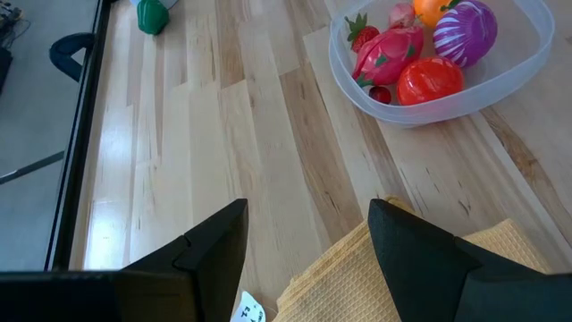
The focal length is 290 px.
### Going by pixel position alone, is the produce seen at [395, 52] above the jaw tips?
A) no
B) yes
B)

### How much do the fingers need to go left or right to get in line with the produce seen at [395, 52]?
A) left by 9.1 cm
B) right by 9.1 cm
B)

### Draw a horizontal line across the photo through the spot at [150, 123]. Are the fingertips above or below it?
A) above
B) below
B)

